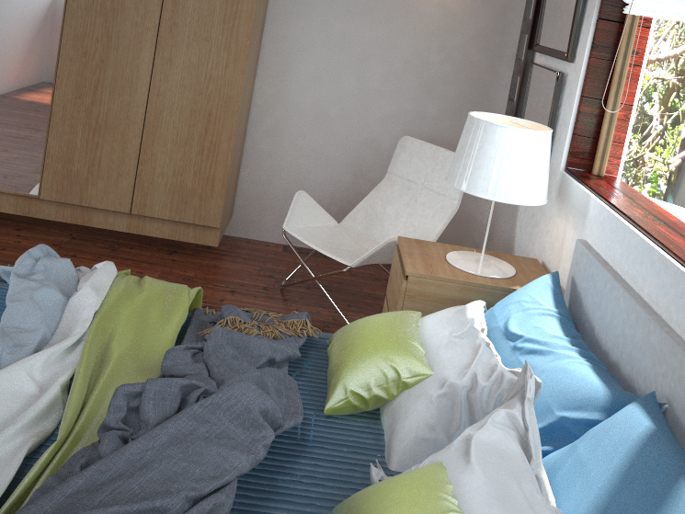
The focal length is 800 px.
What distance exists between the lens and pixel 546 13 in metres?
3.75

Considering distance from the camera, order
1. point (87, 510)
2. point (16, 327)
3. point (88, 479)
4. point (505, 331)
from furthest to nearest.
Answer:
point (505, 331) → point (16, 327) → point (88, 479) → point (87, 510)

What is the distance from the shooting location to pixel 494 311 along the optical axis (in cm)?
281

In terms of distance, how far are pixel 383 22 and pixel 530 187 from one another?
174cm

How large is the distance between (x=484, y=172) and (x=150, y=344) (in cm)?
130

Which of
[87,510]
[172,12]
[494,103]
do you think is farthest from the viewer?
[494,103]

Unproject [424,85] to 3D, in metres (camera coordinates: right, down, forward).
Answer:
(0.46, -0.95, 4.40)

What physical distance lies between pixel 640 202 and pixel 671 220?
10.5 inches

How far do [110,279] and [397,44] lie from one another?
7.36ft

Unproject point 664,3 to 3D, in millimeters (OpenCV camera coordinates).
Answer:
(1138, -880, 2673)

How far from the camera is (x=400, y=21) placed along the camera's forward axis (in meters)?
4.28

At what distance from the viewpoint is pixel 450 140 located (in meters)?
4.50

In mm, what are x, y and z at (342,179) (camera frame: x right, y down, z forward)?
(-1, -435, 4573)

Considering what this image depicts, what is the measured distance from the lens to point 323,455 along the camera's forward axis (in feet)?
7.26

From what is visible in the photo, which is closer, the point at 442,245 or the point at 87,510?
the point at 87,510

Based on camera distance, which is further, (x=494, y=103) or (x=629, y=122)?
(x=494, y=103)

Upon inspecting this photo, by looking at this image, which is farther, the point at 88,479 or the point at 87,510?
the point at 88,479

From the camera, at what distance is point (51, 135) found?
3.88m

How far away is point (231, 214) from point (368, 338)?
2189mm

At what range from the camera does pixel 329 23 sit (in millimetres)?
4284

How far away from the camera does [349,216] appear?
4159 mm

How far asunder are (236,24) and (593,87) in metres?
1.68

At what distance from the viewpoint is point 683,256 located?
2278 millimetres
